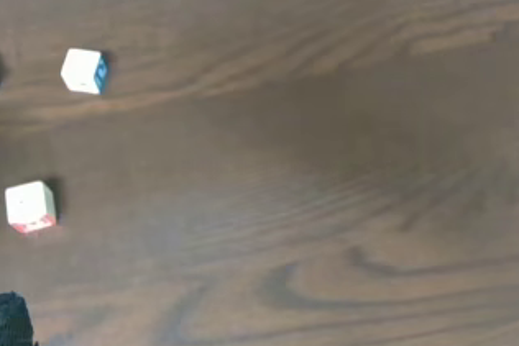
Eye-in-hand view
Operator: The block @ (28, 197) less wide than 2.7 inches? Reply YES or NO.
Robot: YES
